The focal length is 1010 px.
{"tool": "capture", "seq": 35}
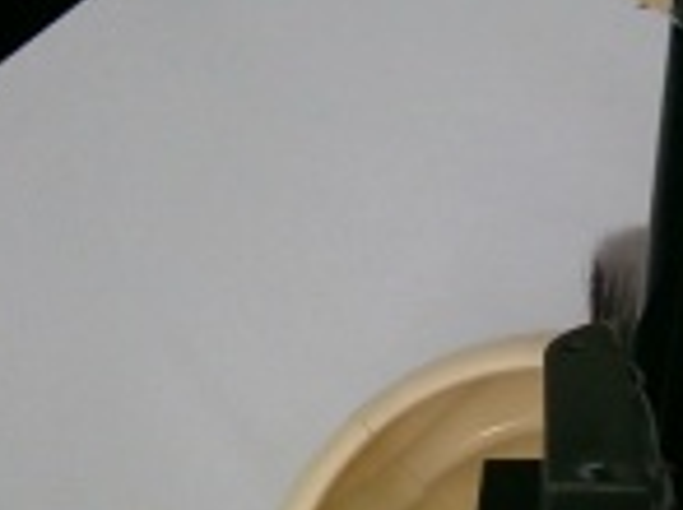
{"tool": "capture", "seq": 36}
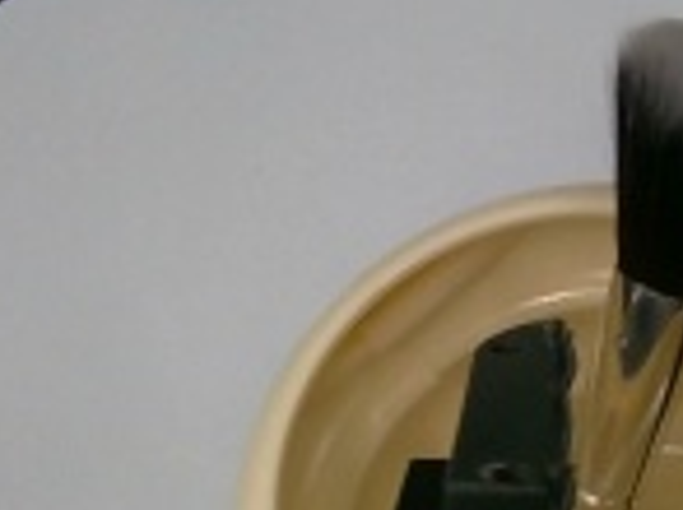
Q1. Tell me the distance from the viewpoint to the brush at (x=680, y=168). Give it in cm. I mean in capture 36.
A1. 11.8

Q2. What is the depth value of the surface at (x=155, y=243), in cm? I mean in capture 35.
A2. 36.7

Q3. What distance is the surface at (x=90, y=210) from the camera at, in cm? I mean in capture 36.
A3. 35.3

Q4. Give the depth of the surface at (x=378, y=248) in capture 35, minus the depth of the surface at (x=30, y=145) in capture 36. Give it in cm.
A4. -6.0

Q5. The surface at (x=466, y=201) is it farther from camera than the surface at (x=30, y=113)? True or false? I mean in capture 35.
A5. false

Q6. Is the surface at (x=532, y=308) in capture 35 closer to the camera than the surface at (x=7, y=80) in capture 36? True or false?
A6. true

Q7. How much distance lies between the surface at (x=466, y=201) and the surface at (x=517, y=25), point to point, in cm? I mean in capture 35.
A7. 7.6

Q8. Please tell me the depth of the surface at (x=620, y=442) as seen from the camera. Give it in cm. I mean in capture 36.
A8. 14.0

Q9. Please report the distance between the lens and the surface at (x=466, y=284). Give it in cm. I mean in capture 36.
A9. 16.5

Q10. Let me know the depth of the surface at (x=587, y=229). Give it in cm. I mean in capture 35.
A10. 29.8

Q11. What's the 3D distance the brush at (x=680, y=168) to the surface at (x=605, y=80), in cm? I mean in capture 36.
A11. 18.4

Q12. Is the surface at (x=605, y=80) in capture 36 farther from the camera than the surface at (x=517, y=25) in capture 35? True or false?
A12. false

